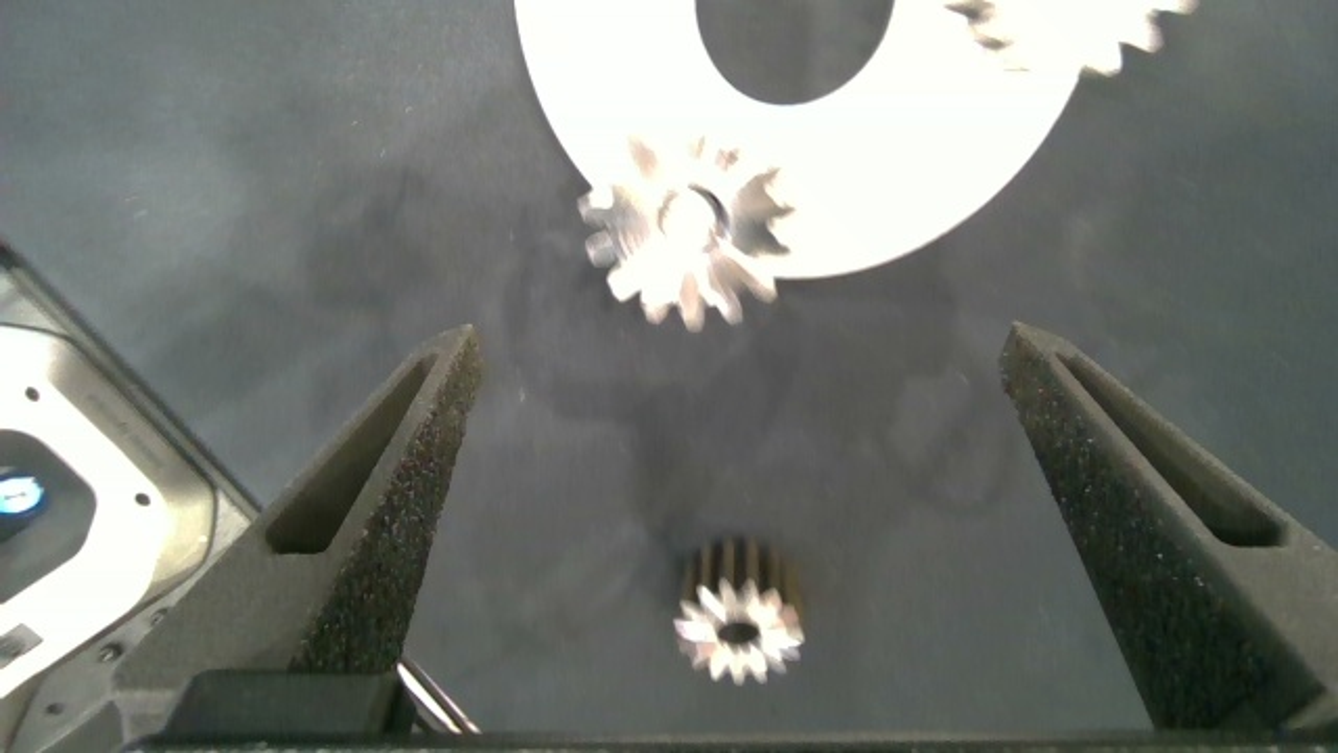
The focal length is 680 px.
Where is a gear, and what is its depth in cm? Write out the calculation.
Location: (684, 216)
Endpoints: (592, 234), (772, 234)
Span in the image = 772 - 592 = 180 px
True span: about 4.4 cm
Distance = focal length * true span / span in the image = 680 * 4.4 / 180 = 16.6 cm
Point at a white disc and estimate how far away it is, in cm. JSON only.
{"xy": [893, 153], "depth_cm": 17.7}
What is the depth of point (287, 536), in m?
0.08
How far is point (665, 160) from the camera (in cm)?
15.9
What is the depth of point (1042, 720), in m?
0.26
